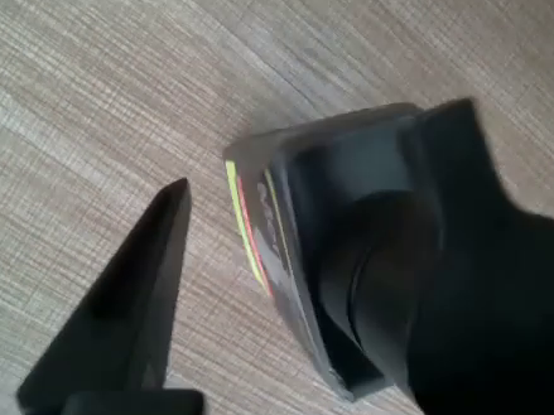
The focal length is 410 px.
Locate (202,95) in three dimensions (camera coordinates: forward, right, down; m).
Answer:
(0.169, -0.031, -0.046)

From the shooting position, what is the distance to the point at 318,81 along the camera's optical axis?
17.5 cm

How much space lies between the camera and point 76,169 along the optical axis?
168 mm

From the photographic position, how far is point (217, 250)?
18.9 centimetres

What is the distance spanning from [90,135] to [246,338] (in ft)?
0.379

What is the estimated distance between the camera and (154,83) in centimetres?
16.5

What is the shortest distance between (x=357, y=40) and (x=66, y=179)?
0.443 feet

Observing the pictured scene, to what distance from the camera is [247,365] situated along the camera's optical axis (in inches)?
7.91

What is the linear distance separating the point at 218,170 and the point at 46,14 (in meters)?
0.090

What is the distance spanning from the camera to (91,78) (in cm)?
16.2

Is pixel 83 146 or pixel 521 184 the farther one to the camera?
pixel 521 184

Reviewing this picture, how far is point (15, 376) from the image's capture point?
180mm

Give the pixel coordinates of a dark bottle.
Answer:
(375, 240)

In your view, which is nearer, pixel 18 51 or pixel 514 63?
pixel 18 51

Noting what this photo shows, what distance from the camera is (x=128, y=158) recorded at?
0.558 feet

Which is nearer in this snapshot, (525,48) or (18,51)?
(18,51)

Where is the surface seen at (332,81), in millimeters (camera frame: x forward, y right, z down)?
(176, 24, -54)

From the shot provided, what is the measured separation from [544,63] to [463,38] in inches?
1.77
